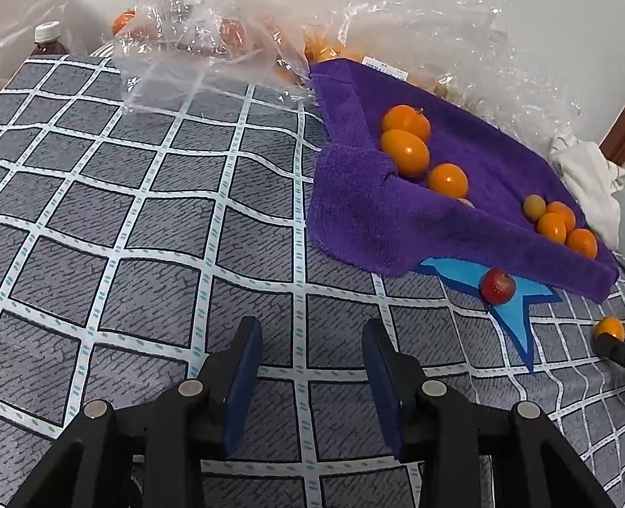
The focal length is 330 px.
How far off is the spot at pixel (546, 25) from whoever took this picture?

The camera is 34.4 centimeters from the spot at pixel (546, 25).

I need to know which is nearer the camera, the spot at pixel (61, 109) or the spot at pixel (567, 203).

That's the spot at pixel (61, 109).

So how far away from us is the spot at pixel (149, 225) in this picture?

Its depth is about 13.4 centimeters.

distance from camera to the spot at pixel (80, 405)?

Looks like 8.0 centimeters.

